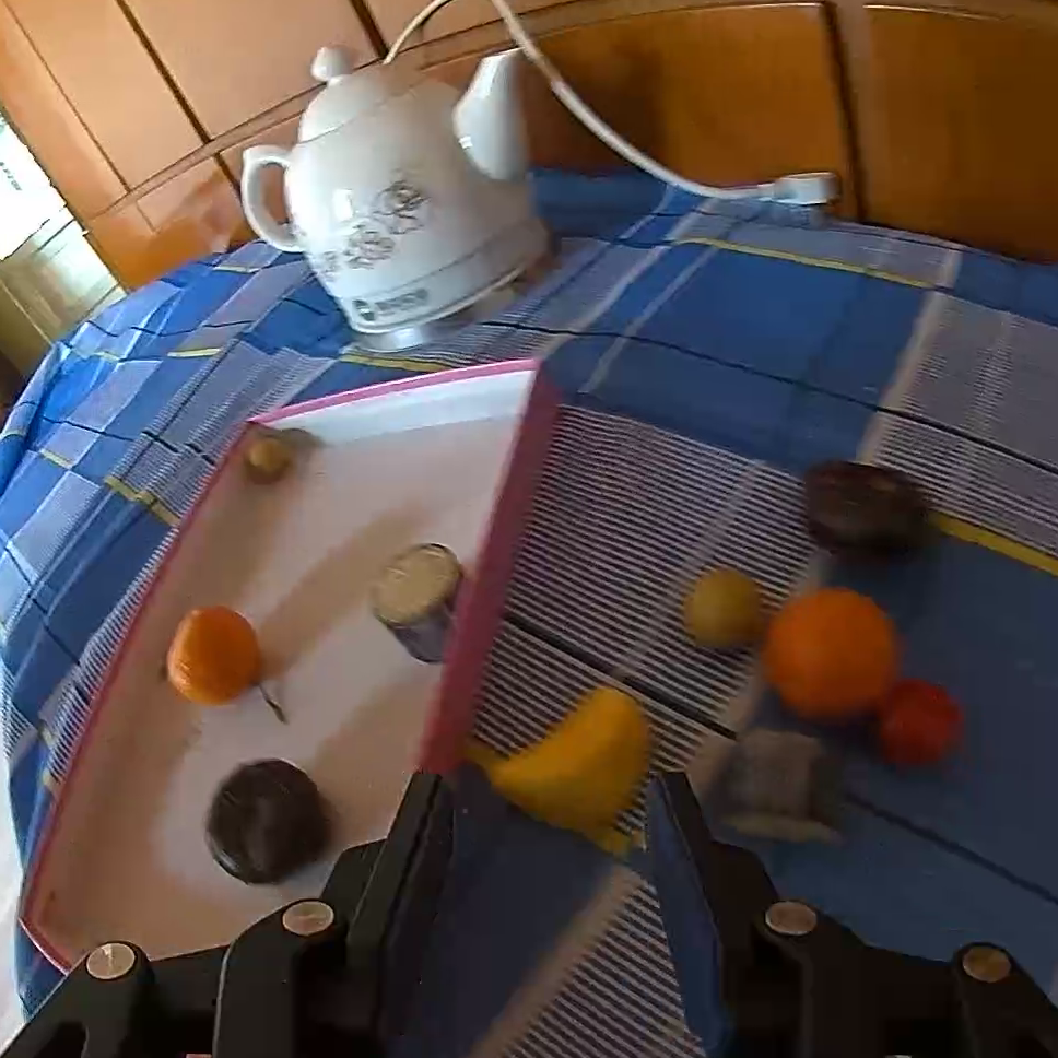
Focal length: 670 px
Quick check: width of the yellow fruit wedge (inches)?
Around 1.7 inches

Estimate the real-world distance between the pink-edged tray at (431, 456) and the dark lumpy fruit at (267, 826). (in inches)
Around 7.5 inches

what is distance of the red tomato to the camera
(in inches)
Around 6.6 inches

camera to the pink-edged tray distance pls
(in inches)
Around 12.5 inches

